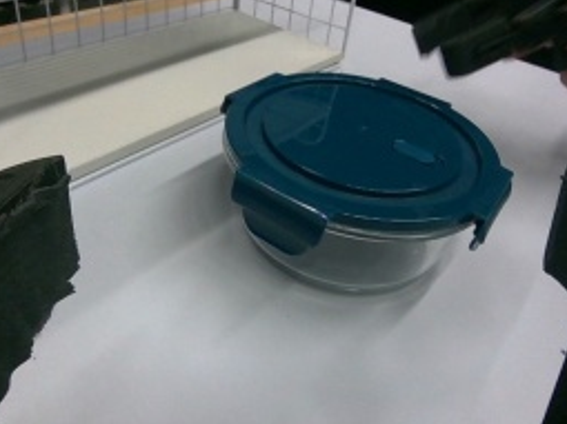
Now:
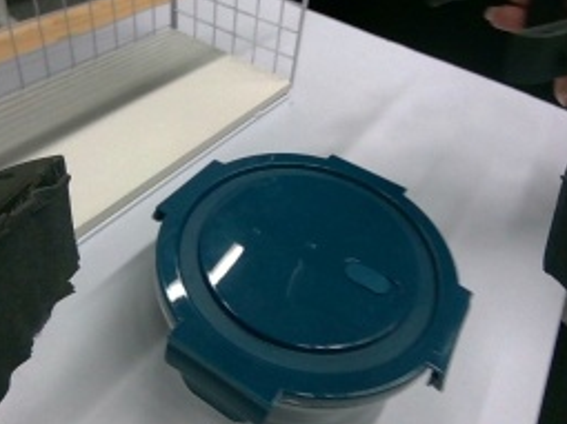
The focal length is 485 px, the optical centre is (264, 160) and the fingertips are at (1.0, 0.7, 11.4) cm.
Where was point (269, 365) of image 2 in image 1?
[324, 195]
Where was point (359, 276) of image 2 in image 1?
[406, 150]
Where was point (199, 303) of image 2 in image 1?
[262, 154]
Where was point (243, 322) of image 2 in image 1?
[301, 169]
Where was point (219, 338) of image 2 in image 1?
[280, 175]
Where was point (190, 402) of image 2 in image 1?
[251, 260]
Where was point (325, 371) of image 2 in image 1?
[376, 205]
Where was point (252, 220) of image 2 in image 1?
[309, 110]
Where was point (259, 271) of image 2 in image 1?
[315, 139]
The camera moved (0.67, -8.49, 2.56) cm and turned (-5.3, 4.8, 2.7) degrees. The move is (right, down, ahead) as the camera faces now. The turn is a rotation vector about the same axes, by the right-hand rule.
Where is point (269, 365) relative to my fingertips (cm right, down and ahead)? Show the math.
In image 1: (324, 195)
Lens distortion: small
With the camera's turn undone = (324, 195) rotated by (5.3, -4.8, -2.7) degrees = (283, 148)
Parallax in y = 148 − 365 = -217 px
Pixels from centre = 148 − 160 = -12 px
Depth = (focal length × move down − pixels from centre × move ahead) ÷ parallax = (485 × (-8.49) − (-12) × 2.56) ÷ (-217) = (-4117.65 − (-30.72)) ÷ (-217) = -4086.93 ÷ (-217) = 18.8 cm
Right of the camera = (x − centre x) × depth ÷ focal length = (269 − 264) × 18.8 ÷ 485 = 0.2 cm
Down from the camera = (y − centre y) × depth ÷ focal length = (365 − 160) × 18.8 ÷ 485 = 7.9 cm
Offset = (right, down, depth) − fingertips = (0.2, 7.9, 18.8) − (1.0, 0.7, 11.4) = (-0.8, 7.2, 7.4) cm
Would closing now pinch that exact spot? no
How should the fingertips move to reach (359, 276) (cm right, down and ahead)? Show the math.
In image 1: (406, 150)
Lens distortion: small
With the camera's turn undone = (406, 150) rotated by (5.3, -4.8, -2.7) degrees = (362, 100)
Parallax in y = 100 − 276 = -176 px
Pixels from centre = 100 − 160 = -60 px
Depth = (focal length × move down − pixels from centre × move ahead) ÷ parallax = (485 × (-8.49) − (-60) × 2.56) ÷ (-176) = (-4117.65 − (-153.6)) ÷ (-176) = -3964.05 ÷ (-176) = 22.5 cm
Right of the camera = (x − centre x) × depth ÷ focal length = (359 − 264) × 22.5 ÷ 485 = 4.4 cm
Down from the camera = (y − centre y) × depth ÷ focal length = (276 − 160) × 22.5 ÷ 485 = 5.4 cm
Offset = (right, down, depth) − fingertips = (4.4, 5.4, 22.5) − (1.0, 0.7, 11.4) = (3.4, 4.7, 11.1) cm
Would closing now pinch that exact spot? no
